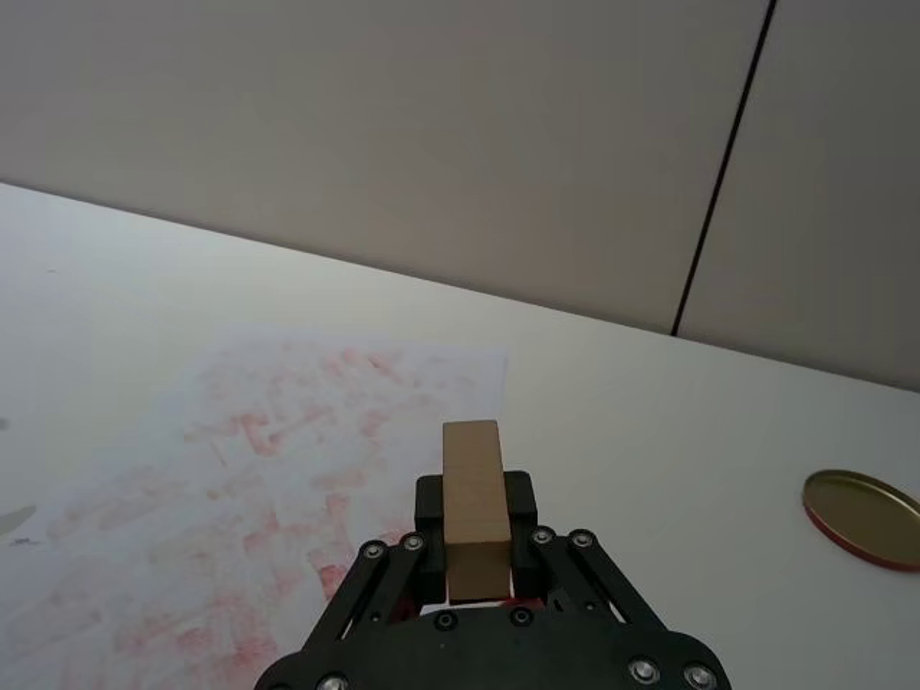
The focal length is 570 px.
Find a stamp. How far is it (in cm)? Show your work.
Pixel: (470, 476)
Endpoints: (442, 513), (508, 510)
Size in the image = √((508 − 442)² + (513 − 510)²) = 66 px
Physical size ≈ 1.8 cm
Distance = focal length × physical size / size in the image = 570 × 1.8 / 66 = 15.5 cm
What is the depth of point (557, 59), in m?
0.41
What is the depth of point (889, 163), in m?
0.38
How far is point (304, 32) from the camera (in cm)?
45.2
